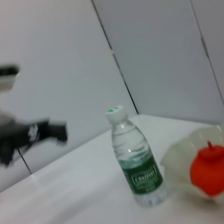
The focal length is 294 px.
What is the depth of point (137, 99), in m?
0.968
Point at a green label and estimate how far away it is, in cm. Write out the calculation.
Pixel: (144, 177)
Endpoints: (128, 184), (158, 170)
Span in the image = √((158 − 128)² + (184 − 170)²) = 33 px
True span ≈ 5.7 cm
Depth = focal length × true span ÷ span in the image = 294 × 5.7 ÷ 33 = 50.8 cm
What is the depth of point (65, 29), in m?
0.901
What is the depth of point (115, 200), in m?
0.569
